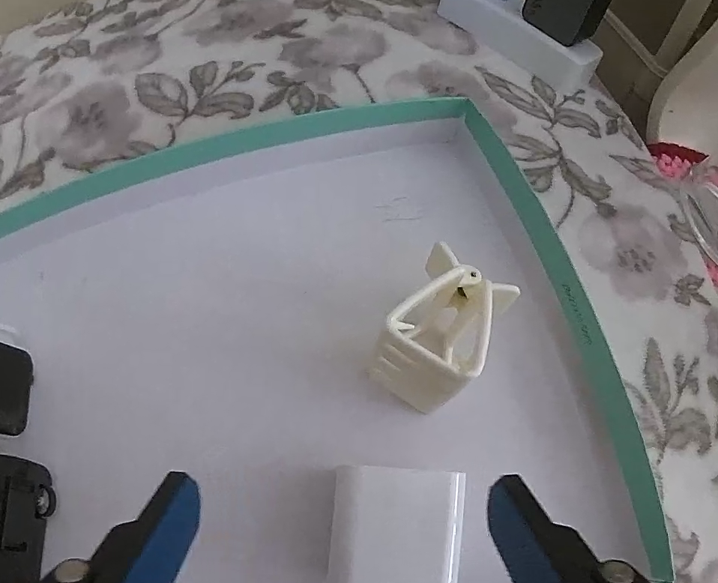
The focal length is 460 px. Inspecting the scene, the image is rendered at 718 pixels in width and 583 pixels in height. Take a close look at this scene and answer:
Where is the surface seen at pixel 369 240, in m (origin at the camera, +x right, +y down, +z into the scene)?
(0.005, -0.023, 0.204)

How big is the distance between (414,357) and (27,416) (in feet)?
0.530

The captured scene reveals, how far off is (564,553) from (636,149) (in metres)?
0.278

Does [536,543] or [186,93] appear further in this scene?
[186,93]

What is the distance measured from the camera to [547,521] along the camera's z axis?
8.2cm

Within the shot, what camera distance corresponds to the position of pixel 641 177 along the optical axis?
9.70 inches

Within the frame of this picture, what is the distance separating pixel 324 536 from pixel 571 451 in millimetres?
106

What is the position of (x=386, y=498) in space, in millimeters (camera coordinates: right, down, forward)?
(9, 63, 131)

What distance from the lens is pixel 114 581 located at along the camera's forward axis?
2.35 inches

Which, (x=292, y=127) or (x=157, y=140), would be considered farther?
(x=157, y=140)

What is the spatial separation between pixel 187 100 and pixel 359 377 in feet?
0.629

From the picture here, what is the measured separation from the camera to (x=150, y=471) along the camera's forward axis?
0.505 feet

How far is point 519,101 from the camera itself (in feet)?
0.862

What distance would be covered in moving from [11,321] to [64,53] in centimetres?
23.5

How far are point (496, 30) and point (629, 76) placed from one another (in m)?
0.164

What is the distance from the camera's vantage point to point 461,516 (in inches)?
5.24

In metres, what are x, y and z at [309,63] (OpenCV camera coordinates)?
(-0.029, -0.144, 0.263)

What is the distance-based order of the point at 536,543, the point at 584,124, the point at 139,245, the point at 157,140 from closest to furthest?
the point at 536,543 → the point at 139,245 → the point at 157,140 → the point at 584,124

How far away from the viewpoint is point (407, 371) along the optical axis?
14.8cm

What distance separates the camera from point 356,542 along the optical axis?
12.5 centimetres

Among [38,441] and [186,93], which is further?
[186,93]

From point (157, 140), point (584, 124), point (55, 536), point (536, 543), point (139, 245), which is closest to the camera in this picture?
point (536, 543)

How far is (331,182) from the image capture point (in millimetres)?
217
